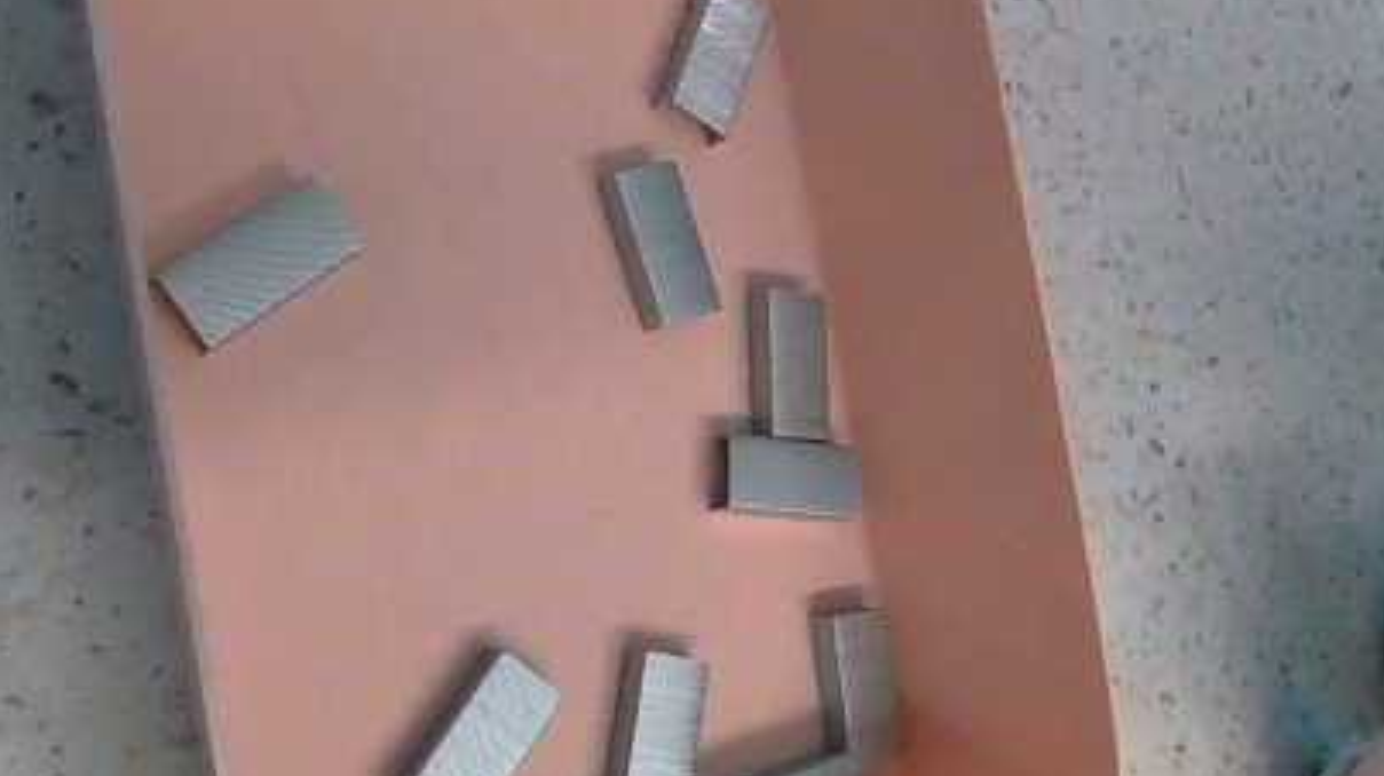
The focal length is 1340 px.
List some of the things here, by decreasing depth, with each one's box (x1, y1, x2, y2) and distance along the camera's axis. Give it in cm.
- silver metal staple block: [810, 608, 900, 773]; 22.8 cm
- silver metal staple block: [749, 285, 831, 443]; 22.6 cm
- silver metal staple block: [714, 436, 862, 518]; 21.9 cm
- silver metal staple block: [604, 161, 721, 330]; 21.5 cm
- silver metal staple block: [155, 179, 361, 350]; 18.6 cm

